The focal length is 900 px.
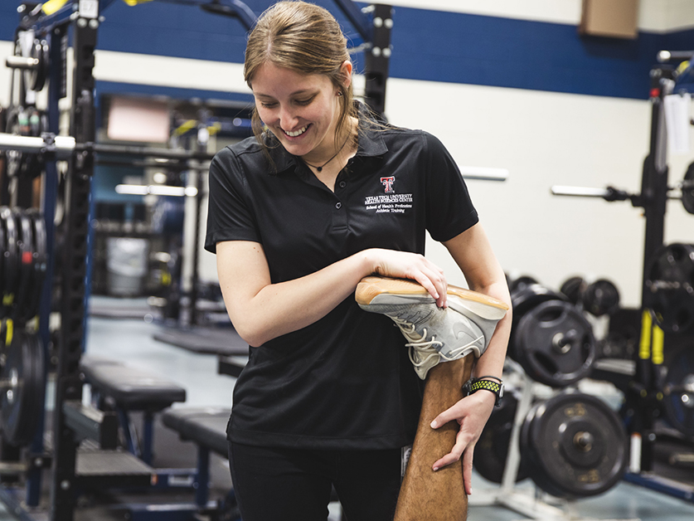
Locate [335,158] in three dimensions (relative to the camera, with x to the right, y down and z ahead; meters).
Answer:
(-0.02, -0.16, 1.38)

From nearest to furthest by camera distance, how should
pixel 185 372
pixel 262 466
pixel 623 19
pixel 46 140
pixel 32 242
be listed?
pixel 262 466
pixel 46 140
pixel 32 242
pixel 185 372
pixel 623 19

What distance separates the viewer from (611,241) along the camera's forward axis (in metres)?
9.64

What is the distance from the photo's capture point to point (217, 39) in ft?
28.1

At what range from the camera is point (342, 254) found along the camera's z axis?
1.33 meters

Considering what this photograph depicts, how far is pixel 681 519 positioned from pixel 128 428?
290 cm

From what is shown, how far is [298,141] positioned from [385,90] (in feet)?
7.39

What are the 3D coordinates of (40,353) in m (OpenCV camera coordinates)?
(-1.41, 0.43, 4.07)

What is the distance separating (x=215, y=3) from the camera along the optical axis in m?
4.41

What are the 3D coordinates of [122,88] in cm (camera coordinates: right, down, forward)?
(-207, -159, 819)

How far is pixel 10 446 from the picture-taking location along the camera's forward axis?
4.41 meters

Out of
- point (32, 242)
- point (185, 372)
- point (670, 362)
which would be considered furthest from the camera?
point (185, 372)

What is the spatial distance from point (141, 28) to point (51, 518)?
5.73 meters

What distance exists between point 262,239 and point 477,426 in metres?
0.43

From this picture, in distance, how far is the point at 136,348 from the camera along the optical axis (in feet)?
31.2

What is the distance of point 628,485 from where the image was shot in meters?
5.37

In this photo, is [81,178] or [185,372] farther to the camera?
[185,372]

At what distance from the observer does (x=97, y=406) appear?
5.10m

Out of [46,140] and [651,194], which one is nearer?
[46,140]

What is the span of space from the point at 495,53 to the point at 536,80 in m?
0.53

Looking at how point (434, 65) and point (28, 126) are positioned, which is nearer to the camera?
point (28, 126)

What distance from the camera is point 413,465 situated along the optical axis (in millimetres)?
1337

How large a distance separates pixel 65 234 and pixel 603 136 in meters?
7.19
